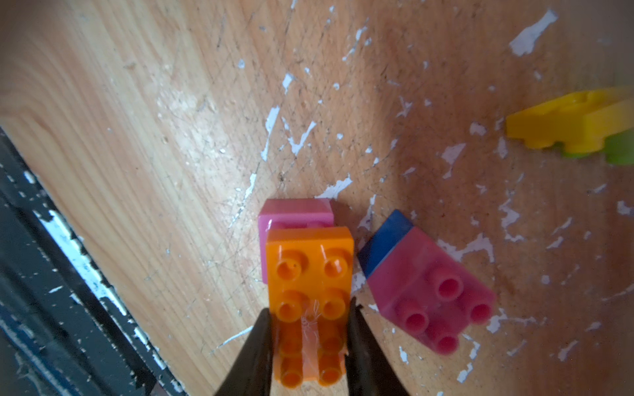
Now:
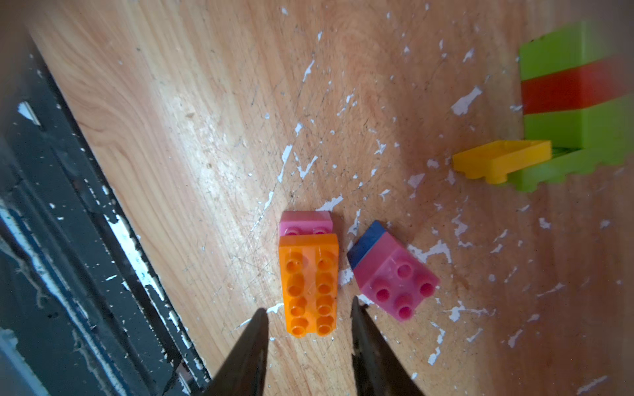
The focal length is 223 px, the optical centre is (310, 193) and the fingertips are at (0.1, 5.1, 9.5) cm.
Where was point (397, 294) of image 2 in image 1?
[432, 315]
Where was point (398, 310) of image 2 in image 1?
[437, 340]
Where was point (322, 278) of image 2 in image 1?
[330, 291]
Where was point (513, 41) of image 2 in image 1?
out of view
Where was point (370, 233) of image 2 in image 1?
[389, 227]
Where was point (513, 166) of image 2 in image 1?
[613, 126]
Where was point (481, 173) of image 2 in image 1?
[557, 138]
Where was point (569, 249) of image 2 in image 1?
out of view
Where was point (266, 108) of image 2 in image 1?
[239, 52]
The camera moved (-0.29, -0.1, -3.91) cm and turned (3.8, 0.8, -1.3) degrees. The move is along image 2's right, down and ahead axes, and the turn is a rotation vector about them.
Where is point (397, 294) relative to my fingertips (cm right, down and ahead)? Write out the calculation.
Same point in image 1: (432, 315)
Lens distortion: small
With the camera's turn undone = (432, 315) rotated by (-3.8, -0.8, 1.3) degrees = (430, 337)
Shift in y = 337 - 294 = 43 px
Pixels from centre = 337 - 193 = 144 px
Depth = (focal length × move down - pixels from centre × move ahead) / shift = (223 × (-0.1) - 144 × (-3.91)) / 43 = (-22.3 - (-563.04)) / 43 = 540.74 / 43 = 12.6 cm
Right of the camera ≈ 4.9 cm
Down from the camera ≈ 5.3 cm
Offset = (right, down, depth) - fingertips = (4.9, 5.3, 12.6) - (0.1, 5.1, 9.5) = (4.8, 0.2, 3.1) cm
Is that point where the fingertips would close? no
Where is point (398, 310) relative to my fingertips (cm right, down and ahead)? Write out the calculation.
Same point in image 1: (437, 340)
Lens distortion: small
With the camera's turn undone = (437, 340) rotated by (-3.8, -0.8, 1.3) degrees = (435, 364)
Shift in y = 364 - 310 = 54 px
Pixels from centre = 364 - 193 = 171 px
Depth = (focal length × move down - pixels from centre × move ahead) / shift = (223 × (-0.1) - 171 × (-3.91)) / 54 = (-22.3 - (-668.61)) / 54 = 646.31 / 54 = 12.0 cm
Right of the camera ≈ 4.7 cm
Down from the camera ≈ 5.9 cm
Offset = (right, down, depth) - fingertips = (4.7, 5.9, 12.0) - (0.1, 5.1, 9.5) = (4.6, 0.8, 2.5) cm
Is that point where the fingertips would close? no
